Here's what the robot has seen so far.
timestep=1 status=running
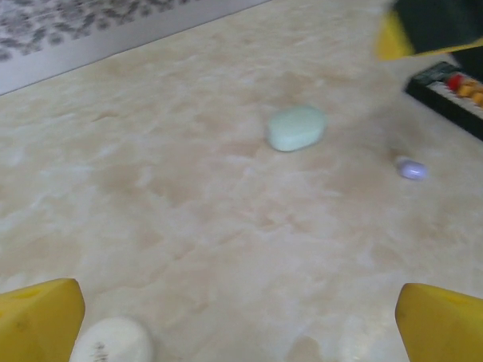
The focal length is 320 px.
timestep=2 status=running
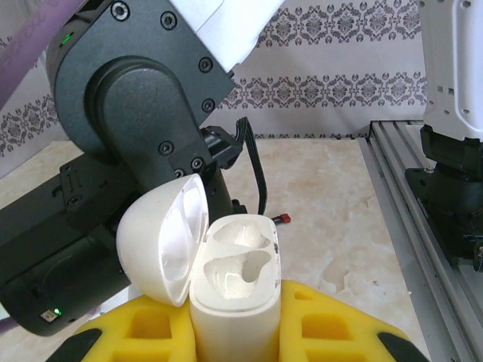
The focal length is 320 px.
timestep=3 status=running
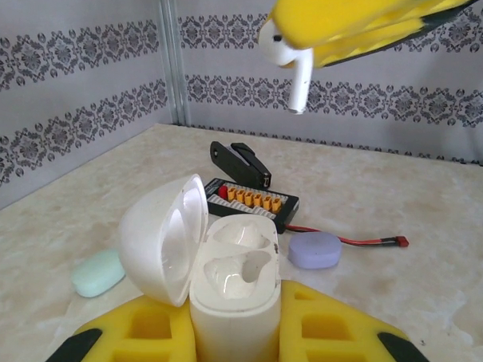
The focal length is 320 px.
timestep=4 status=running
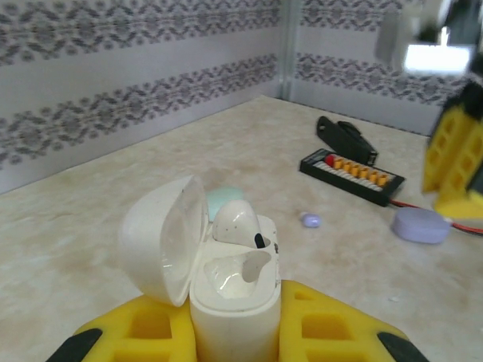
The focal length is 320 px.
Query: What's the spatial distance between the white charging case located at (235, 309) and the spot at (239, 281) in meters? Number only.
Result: 0.013
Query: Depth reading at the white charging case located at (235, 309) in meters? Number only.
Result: 0.062
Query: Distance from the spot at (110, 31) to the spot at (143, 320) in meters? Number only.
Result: 0.530
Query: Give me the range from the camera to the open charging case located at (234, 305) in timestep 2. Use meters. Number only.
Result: 0.062
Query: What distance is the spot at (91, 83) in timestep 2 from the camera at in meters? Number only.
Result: 0.112
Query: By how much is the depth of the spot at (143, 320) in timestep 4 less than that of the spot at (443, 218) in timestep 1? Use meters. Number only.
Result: 0.199
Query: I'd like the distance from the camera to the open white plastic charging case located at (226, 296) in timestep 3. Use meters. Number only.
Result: 0.069
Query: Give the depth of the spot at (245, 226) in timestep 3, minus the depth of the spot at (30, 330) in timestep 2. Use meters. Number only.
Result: -0.054
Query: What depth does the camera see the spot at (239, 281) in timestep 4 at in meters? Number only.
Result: 0.075
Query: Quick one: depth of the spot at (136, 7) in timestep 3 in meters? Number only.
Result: 0.674
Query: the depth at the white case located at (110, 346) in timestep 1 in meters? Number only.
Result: 0.189
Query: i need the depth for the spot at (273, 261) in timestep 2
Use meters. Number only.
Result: 0.076
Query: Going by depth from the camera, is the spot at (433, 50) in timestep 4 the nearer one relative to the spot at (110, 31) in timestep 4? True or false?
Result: true
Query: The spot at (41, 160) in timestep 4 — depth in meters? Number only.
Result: 0.472
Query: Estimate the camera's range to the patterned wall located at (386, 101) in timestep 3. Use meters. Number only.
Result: 0.637
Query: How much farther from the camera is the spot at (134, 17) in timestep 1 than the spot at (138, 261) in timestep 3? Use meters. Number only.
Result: 0.352
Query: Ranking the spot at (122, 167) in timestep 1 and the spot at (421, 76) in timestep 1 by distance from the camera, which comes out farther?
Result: spot at (421, 76) in timestep 1
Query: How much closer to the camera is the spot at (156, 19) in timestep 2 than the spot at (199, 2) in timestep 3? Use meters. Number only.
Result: 0.588
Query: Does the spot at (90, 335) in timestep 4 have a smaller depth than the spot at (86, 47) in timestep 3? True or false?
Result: true
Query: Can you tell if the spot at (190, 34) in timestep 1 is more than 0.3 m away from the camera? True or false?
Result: true
